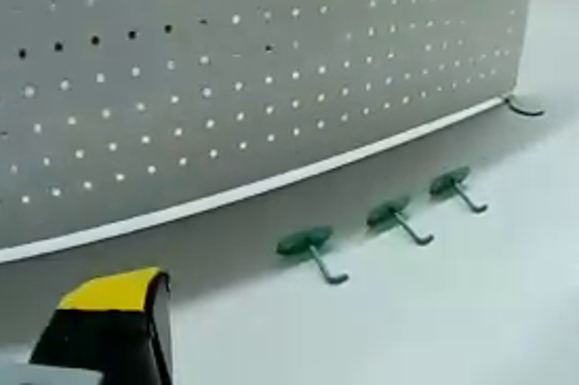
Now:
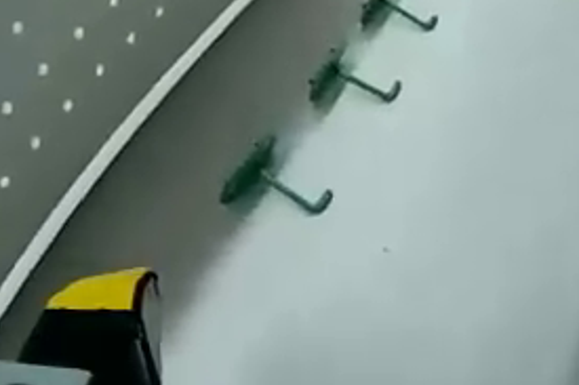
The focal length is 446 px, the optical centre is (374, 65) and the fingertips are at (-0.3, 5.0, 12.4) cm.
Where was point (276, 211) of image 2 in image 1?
[307, 273]
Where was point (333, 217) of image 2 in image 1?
[344, 292]
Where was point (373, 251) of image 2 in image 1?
[365, 325]
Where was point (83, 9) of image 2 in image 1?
[219, 111]
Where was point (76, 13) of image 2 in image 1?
[214, 111]
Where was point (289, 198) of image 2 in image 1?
[319, 269]
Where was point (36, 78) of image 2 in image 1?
[171, 135]
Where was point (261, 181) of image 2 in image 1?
[308, 252]
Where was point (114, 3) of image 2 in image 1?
[240, 118]
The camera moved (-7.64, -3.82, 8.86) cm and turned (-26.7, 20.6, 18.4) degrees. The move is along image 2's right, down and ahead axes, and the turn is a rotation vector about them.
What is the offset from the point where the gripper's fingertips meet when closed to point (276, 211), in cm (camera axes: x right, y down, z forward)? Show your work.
Same point in image 1: (307, 273)
Lens distortion: too large to triangulate
Depth by eye ≈ 20.4 cm
Right of the camera ≈ -4.7 cm
Down from the camera ≈ 7.0 cm
Offset = (right, down, depth) - fingertips = (-4.7, 7.0, 20.4) - (-0.3, 5.0, 12.4) = (-4.4, 2.0, 8.0) cm
Between the fingers? no
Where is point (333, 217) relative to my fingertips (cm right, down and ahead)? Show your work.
Same point in image 1: (344, 292)
Lens distortion: too large to triangulate
Depth by eye ≈ 20.2 cm
Right of the camera ≈ -1.9 cm
Down from the camera ≈ 7.2 cm
Offset = (right, down, depth) - fingertips = (-1.9, 7.2, 20.2) - (-0.3, 5.0, 12.4) = (-1.6, 2.2, 7.8) cm
Between the fingers? no
